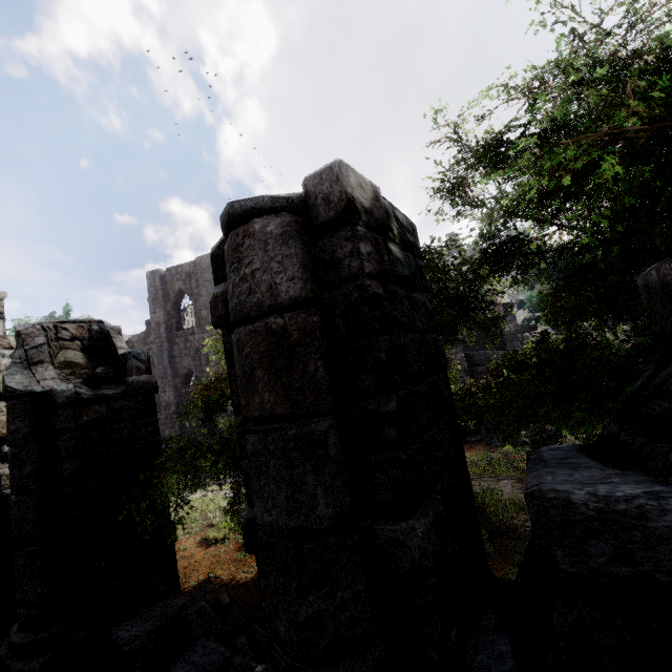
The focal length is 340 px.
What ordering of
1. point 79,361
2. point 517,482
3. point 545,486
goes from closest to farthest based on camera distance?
point 545,486 → point 79,361 → point 517,482

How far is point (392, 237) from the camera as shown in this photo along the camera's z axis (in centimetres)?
243

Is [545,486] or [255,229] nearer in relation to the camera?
[545,486]

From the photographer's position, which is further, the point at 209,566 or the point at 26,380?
the point at 209,566

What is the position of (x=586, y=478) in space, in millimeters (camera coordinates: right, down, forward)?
(1243, 706, 1668)

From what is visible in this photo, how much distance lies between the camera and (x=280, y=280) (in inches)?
77.5

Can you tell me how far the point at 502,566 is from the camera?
7.11m

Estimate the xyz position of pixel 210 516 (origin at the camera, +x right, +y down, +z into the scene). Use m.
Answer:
(-4.62, 6.63, 12.37)

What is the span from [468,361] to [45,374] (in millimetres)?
24483

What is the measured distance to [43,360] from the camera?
4918mm

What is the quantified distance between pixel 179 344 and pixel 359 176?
2566 cm

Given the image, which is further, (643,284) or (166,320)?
(166,320)

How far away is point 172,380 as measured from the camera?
80.8ft

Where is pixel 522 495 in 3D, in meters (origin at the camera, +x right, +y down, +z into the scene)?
(5.55, 4.73, 10.00)

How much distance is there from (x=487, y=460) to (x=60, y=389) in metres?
13.9

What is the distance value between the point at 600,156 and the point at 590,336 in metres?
4.48

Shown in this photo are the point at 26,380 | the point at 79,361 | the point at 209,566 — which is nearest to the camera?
the point at 26,380

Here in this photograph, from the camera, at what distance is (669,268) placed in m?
1.51

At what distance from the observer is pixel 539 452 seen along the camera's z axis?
2.20 m

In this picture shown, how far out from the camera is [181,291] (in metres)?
25.2

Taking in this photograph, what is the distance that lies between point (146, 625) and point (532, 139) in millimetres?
6267

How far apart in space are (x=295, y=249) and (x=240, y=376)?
33.4 inches

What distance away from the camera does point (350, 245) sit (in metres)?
1.96
